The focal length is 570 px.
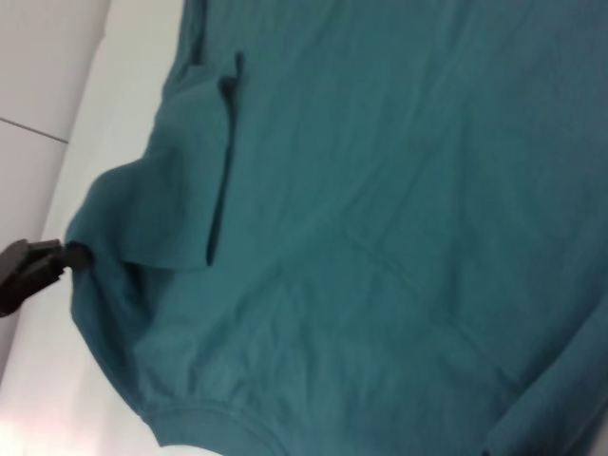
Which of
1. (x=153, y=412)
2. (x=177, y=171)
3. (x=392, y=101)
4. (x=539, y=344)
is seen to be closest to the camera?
(x=539, y=344)

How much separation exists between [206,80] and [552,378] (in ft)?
1.19

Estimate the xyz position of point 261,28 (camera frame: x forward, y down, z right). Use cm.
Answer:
(44.3, -15.5, -3.6)

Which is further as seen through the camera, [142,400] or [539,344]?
[142,400]

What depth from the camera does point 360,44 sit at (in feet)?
1.11

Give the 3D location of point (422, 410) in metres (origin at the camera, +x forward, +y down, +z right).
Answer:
(0.240, 0.075, 0.047)

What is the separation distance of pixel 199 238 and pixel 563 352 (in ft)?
0.92

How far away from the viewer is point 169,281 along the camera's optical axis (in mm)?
446

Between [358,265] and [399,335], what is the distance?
46 mm

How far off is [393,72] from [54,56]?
0.69 metres

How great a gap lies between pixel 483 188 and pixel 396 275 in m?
0.06

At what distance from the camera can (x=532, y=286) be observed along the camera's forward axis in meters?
0.22

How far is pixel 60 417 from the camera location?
57.3 centimetres

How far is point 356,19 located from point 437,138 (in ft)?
0.39

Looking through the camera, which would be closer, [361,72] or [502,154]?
[502,154]

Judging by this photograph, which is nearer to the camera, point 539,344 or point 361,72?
point 539,344

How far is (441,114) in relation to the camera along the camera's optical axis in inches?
10.75

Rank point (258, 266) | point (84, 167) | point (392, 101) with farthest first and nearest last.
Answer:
point (84, 167) → point (258, 266) → point (392, 101)

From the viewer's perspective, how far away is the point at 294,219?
1.123 ft

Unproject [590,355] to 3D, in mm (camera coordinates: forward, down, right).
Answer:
(193, 42, 93)

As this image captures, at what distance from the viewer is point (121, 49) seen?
2.481 feet

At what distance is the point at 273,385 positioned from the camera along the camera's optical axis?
12.54 inches

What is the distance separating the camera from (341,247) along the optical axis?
304mm
